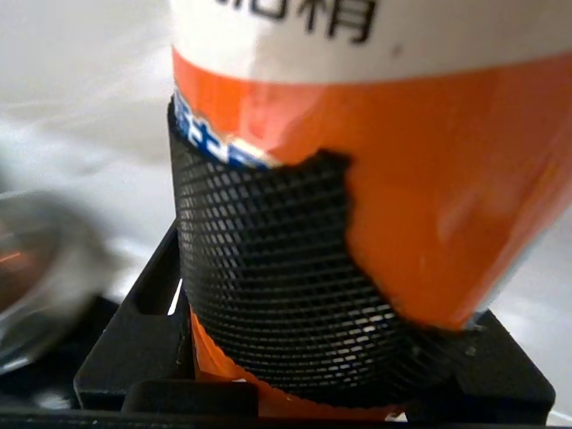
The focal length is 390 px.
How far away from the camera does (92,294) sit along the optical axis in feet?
1.84

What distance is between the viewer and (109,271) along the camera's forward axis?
59.2cm

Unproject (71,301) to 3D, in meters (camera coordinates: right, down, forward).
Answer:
(-0.298, 0.120, 0.511)

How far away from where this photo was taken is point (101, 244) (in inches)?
23.10

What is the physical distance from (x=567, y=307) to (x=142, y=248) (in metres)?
0.49

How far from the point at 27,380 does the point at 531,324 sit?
0.58m

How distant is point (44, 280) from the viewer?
0.47 m

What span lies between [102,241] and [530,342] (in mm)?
558

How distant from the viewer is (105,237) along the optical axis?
570 millimetres

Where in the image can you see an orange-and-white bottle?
(410, 179)

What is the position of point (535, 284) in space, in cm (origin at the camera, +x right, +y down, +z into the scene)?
(20.8, 5.9, 33.8)

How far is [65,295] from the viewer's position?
49.9 centimetres

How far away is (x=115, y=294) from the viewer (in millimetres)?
564

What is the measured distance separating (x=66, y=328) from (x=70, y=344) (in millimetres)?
22

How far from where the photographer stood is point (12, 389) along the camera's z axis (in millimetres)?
465
